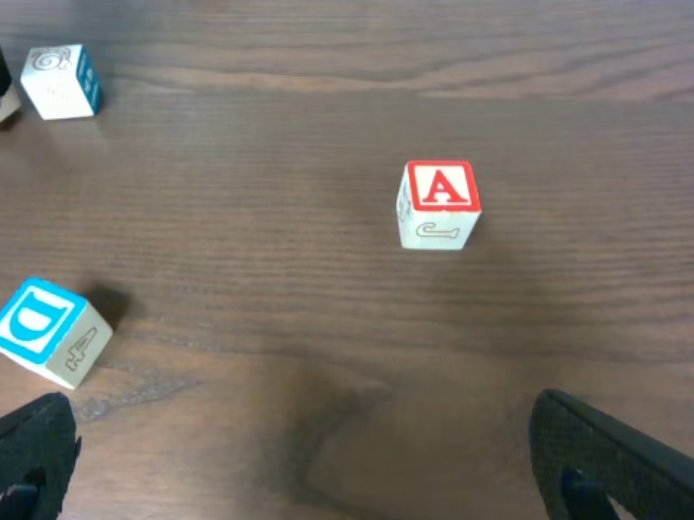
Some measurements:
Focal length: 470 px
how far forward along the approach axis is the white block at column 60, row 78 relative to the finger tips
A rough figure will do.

20 centimeters.

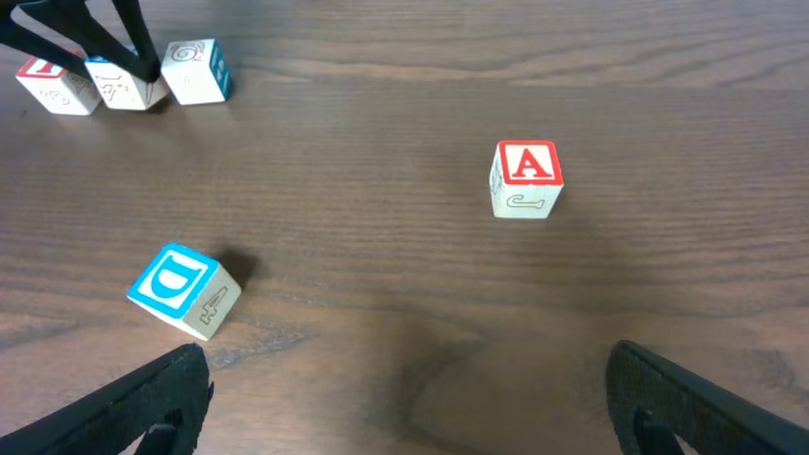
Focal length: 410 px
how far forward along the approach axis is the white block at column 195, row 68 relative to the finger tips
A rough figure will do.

20 centimeters.

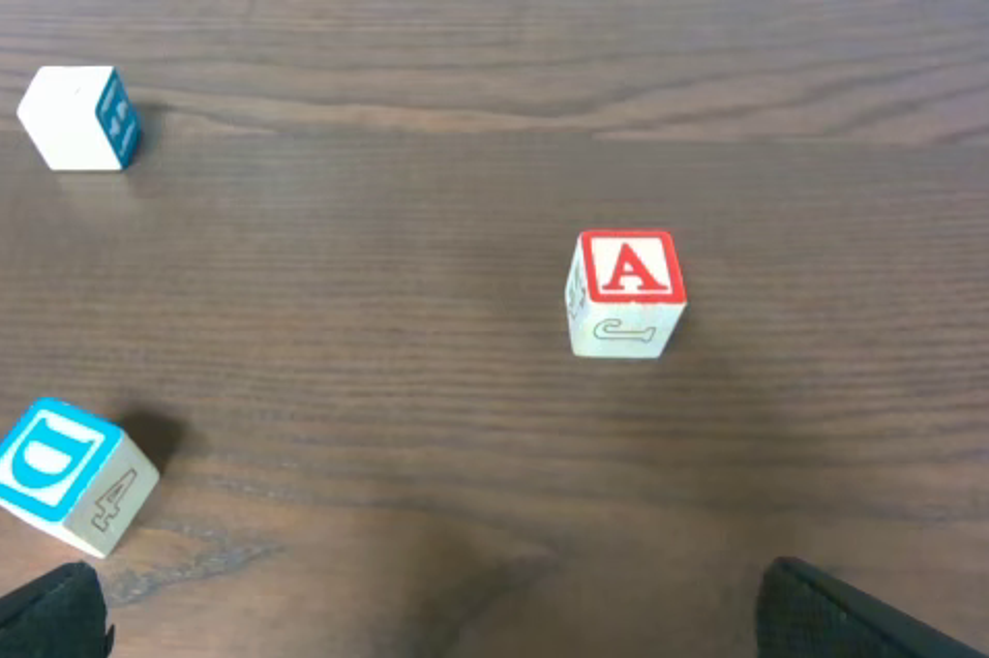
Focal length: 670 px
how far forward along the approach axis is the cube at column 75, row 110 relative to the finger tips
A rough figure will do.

20 centimeters.

